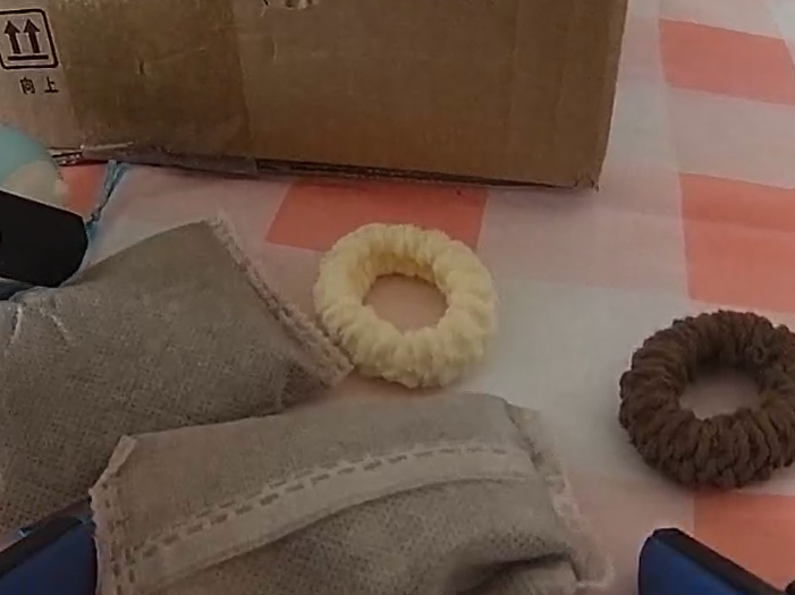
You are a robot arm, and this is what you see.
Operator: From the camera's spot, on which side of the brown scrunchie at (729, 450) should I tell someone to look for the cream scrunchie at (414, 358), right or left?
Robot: left
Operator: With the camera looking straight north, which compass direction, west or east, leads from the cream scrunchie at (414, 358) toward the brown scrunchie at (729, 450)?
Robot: east
